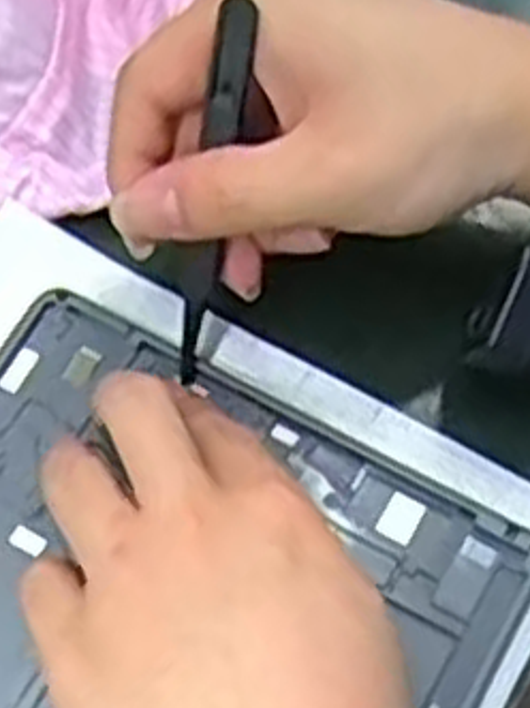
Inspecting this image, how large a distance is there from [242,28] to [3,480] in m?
0.142

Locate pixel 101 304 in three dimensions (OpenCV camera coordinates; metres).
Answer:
(-0.049, -0.014, 0.409)

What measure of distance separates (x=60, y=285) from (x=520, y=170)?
0.466 feet

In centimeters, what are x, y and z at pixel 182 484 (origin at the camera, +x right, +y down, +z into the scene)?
(-2.0, 3.2, 32.5)

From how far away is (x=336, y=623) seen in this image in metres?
0.299

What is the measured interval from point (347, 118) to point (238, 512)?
102mm

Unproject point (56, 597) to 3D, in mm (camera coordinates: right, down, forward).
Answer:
(-50, 59, 321)

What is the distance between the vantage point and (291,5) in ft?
1.115

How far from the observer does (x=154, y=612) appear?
0.977ft

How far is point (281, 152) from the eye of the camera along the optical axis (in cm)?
34.6

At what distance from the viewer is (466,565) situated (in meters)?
0.373

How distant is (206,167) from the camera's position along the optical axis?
35.0 cm

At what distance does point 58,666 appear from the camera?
30.8 cm

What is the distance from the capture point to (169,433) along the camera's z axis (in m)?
0.334

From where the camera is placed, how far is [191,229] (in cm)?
35.8

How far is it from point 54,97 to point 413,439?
153 mm
